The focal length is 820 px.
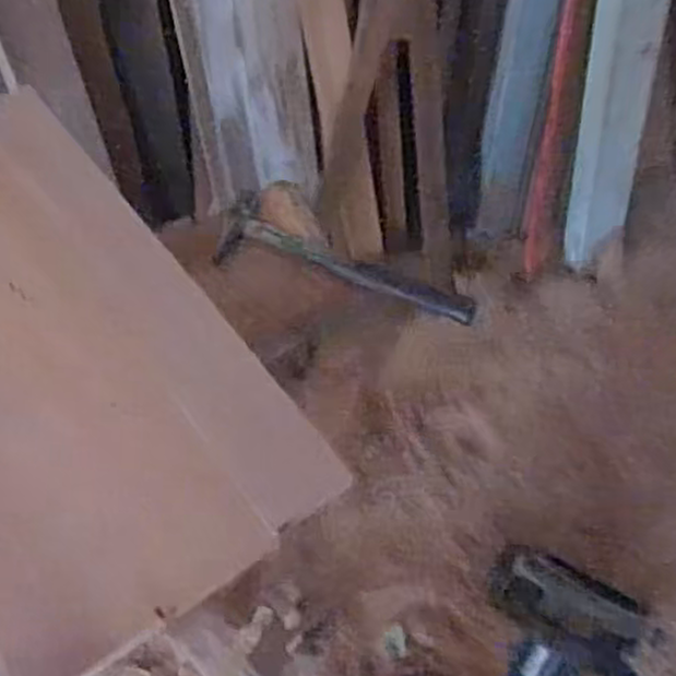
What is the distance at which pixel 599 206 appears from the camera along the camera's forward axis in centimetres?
160.1

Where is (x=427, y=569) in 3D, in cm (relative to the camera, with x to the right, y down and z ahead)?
(15.1, 39.5, 138.0)

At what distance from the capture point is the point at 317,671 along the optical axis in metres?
1.279

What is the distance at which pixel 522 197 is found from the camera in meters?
1.625

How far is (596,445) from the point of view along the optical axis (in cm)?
152.9

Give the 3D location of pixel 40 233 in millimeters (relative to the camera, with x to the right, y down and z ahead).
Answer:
(-270, -94, 745)

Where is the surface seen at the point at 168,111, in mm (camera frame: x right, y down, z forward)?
(-284, -375, 1382)

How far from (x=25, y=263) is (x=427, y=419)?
3.089 feet

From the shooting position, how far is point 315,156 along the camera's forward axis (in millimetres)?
1428

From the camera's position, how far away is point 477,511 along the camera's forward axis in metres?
1.427

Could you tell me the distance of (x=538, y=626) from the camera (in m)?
1.318

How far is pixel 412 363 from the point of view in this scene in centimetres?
156.7

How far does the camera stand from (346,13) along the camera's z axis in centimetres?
124.6

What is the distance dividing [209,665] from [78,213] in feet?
2.707

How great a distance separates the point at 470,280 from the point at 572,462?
0.411m
